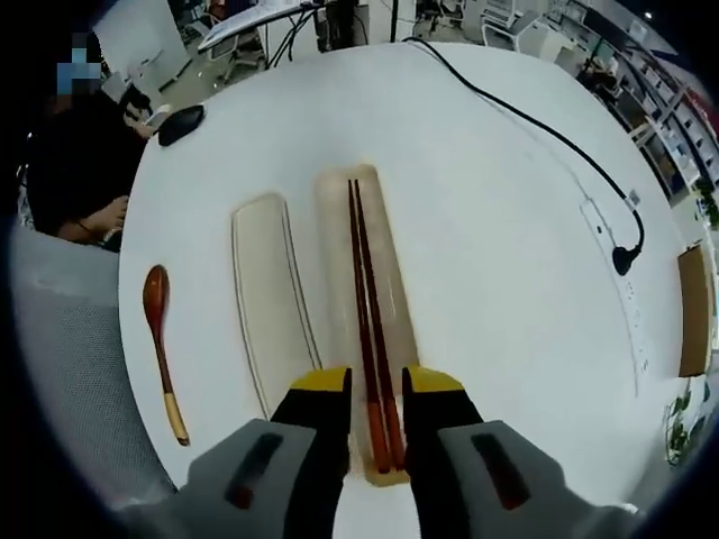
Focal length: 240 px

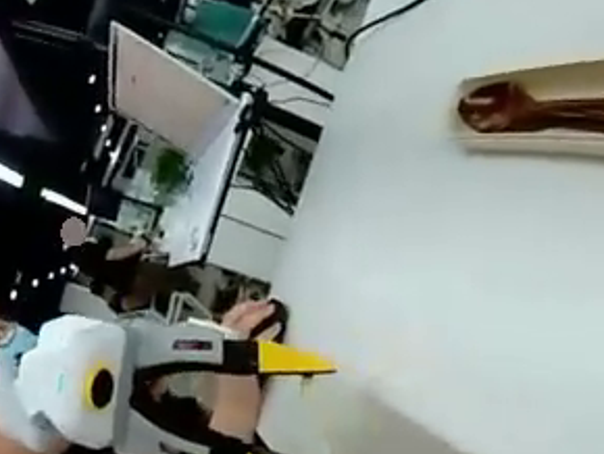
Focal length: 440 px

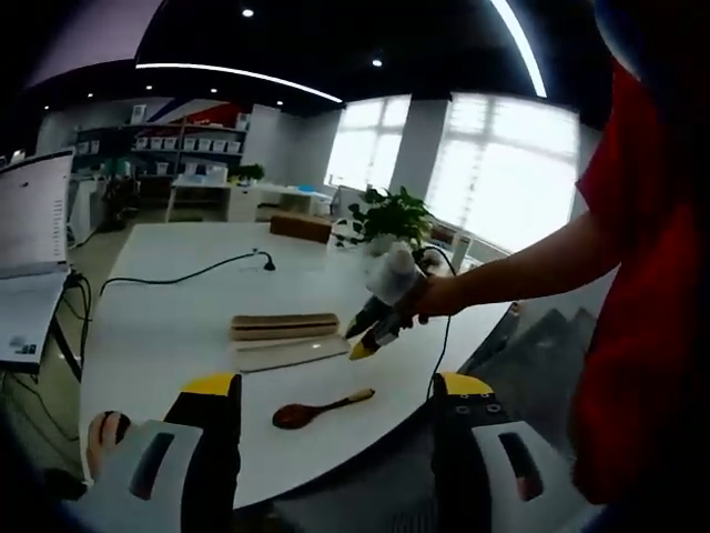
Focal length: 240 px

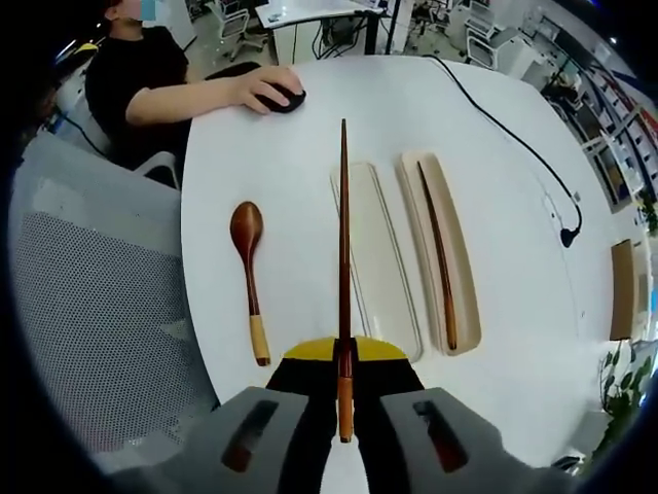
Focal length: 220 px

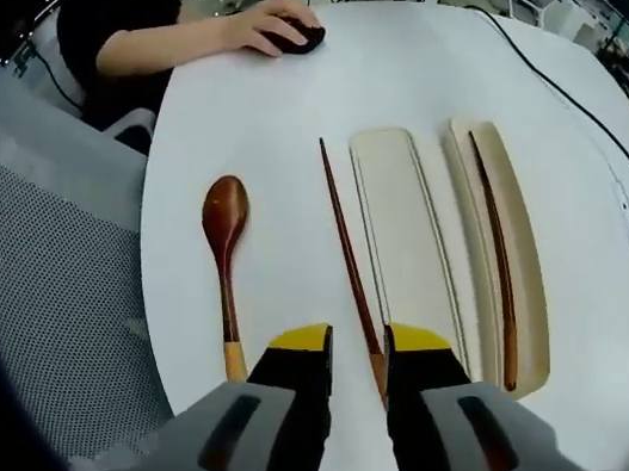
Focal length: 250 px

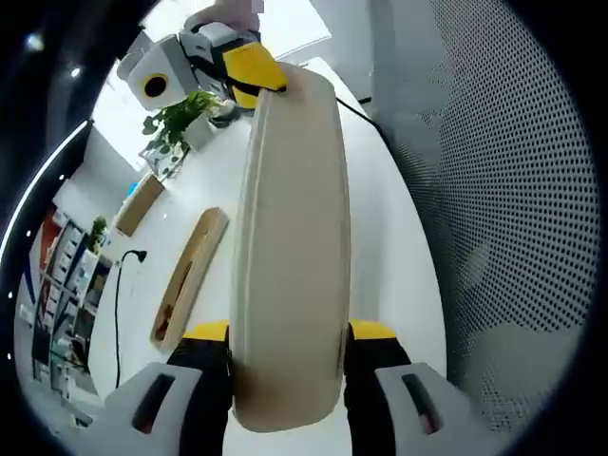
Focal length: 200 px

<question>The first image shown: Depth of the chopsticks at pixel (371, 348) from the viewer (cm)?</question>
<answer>15.2 centimetres</answer>
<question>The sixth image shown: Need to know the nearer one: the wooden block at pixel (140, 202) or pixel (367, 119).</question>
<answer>pixel (367, 119)</answer>
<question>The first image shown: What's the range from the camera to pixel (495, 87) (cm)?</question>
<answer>27.4 centimetres</answer>
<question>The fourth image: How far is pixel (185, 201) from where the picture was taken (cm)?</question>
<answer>24.8 centimetres</answer>
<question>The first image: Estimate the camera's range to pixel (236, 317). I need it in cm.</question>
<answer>16.4 centimetres</answer>
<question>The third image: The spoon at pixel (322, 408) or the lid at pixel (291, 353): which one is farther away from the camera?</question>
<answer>the lid</answer>
